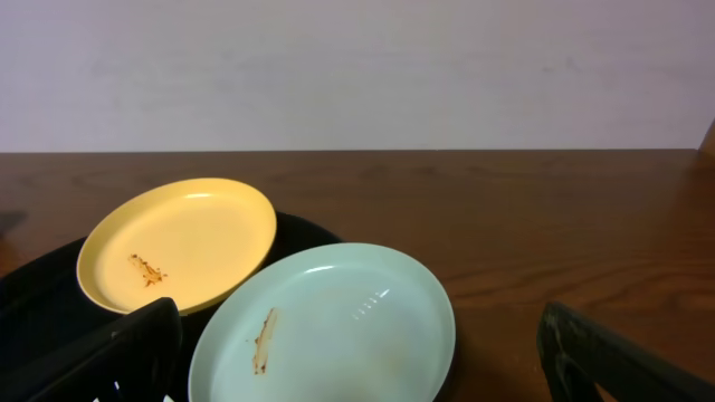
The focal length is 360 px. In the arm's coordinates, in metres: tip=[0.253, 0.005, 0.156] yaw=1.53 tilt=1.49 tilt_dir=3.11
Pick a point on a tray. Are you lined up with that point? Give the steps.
Tray: pixel (48, 313)
Spot straight below the gripper: below the picture
Error right in the picture ≈ -0.289 m
Error up in the picture ≈ 0.166 m
Picture right, in the arm's axes = (cos(yaw), sin(yaw)) = (cos(1.53), sin(1.53)) = (0.041, 0.999)
Picture up, in the arm's axes = (-sin(yaw), cos(yaw)) = (-0.999, 0.041)
Move = error right · picture right + error up · picture up = -0.289 · (0.041, 0.999) + 0.166 · (-0.999, 0.041) = (-0.178, -0.282) m
Target = tip + move = (0.253, 0.005) + (-0.178, -0.282) = (0.075, -0.277) m
Length of the move = √((-0.178)² + (-0.282)²) = 0.333 m
Lined up (within 0.02 m)? 0.333 ≥ 0.02, so no
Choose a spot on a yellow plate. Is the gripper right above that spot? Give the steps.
Yellow plate: pixel (182, 241)
Spot straight below the gripper: below the picture
Error right in the picture ≈ -0.199 m
Error up in the picture ≈ 0.255 m
Picture right, in the arm's axes = (cos(yaw), sin(yaw)) = (cos(1.53), sin(1.53)) = (0.041, 0.999)
Picture up, in the arm's axes = (-sin(yaw), cos(yaw)) = (-0.999, 0.041)
Move = error right · picture right + error up · picture up = -0.199 · (0.041, 0.999) + 0.255 · (-0.999, 0.041) = (-0.263, -0.188) m
Target = tip + move = (0.253, 0.005) + (-0.263, -0.188) = (-0.010, -0.183) m
Length of the move = √((-0.263)² + (-0.188)²) = 0.323 m
Lined up (within 0.02 m)? 0.323 ≥ 0.02, so no
